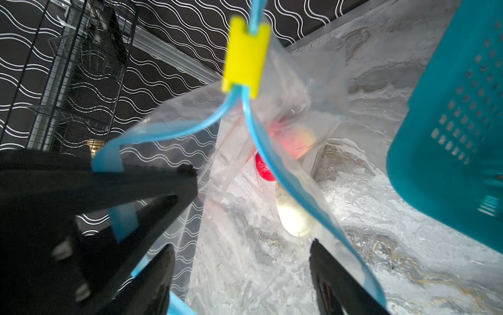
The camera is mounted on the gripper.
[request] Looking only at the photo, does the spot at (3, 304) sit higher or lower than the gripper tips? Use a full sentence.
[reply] The spot at (3, 304) is lower in the photo.
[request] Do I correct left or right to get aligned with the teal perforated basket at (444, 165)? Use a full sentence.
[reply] To center on the teal perforated basket at (444, 165), the arm must translate right.
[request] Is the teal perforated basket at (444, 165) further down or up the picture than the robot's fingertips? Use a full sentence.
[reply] The teal perforated basket at (444, 165) is further up in the picture.
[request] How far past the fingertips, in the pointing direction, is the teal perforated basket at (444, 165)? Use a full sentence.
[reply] Measured along the approach axis, the fingertips are short of the teal perforated basket at (444, 165) by 6 centimeters.
